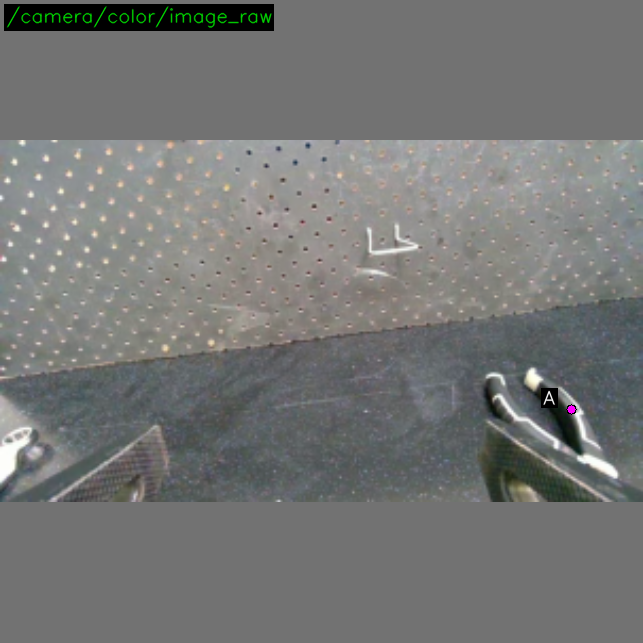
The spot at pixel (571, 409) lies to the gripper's right.
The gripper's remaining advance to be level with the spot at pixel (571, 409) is 13.0cm.
